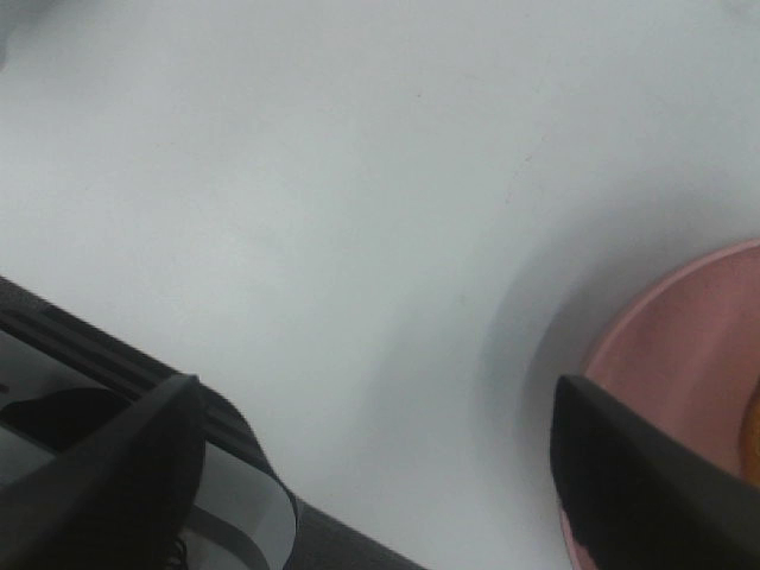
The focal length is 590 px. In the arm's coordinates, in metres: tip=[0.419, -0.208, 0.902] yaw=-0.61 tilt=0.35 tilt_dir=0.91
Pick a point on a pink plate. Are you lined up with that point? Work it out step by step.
Pink plate: at (677, 358)
Going straight down, the gripper lands at: (365, 325)
Offset right in the picture ≈ 0.136 m
Offset up in the picture ≈ -0.011 m
Picture right, in the arm's axes = (cos(yaw), sin(yaw)) = (cos(-0.61), sin(-0.61)) = (0.820, -0.573)
Picture up, in the arm's axes = (-sin(yaw), cos(yaw)) = (0.573, 0.820)
Move = offset right * picture right + offset up * picture up = 0.136 * (0.820, -0.573) + (-0.011) * (0.573, 0.820) = (0.105, -0.087) m
Target = tip + move = (0.419, -0.208) + (0.105, -0.087) = (0.524, -0.295) m
Distance to move = sqrt(0.105^2 + (-0.087)^2) = 0.136 m
Lined up (within 0.02 m)? 0.136 >= 0.02, so no
